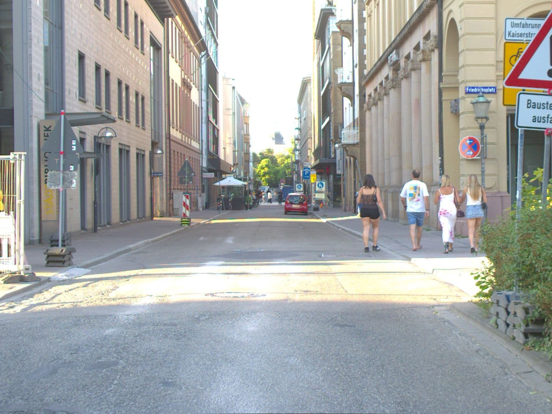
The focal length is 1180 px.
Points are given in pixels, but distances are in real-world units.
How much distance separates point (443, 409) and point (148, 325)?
5341 millimetres

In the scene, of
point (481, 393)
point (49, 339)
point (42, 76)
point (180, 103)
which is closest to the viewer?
point (481, 393)

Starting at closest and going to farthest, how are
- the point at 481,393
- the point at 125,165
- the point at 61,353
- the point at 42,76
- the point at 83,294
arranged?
the point at 481,393 → the point at 61,353 → the point at 83,294 → the point at 42,76 → the point at 125,165

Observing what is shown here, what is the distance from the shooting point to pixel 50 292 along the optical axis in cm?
1767

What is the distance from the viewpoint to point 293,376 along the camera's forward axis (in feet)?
30.6

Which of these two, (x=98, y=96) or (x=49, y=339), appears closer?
(x=49, y=339)

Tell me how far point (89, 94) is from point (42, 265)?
1694 cm

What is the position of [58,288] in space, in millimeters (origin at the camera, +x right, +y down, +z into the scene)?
(-3382, 1252, 18411)

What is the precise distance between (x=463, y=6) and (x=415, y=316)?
835 inches

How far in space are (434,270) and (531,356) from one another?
10104 mm

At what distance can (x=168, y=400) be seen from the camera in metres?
8.36

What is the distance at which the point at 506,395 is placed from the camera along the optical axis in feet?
28.0

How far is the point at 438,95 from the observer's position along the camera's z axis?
3902 cm

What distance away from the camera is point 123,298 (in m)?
15.6

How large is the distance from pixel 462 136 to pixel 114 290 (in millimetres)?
20031

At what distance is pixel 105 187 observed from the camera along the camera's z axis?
4117cm

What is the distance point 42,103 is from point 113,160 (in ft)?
41.2

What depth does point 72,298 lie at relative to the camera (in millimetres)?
16219

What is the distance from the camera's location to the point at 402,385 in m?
8.97

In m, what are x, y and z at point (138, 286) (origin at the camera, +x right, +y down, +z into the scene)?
(-2.02, 1.17, 17.44)

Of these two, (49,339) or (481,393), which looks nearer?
(481,393)

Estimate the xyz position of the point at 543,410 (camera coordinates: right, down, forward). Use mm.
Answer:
(1843, 1389, 8109)

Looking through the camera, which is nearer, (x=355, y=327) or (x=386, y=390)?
(x=386, y=390)
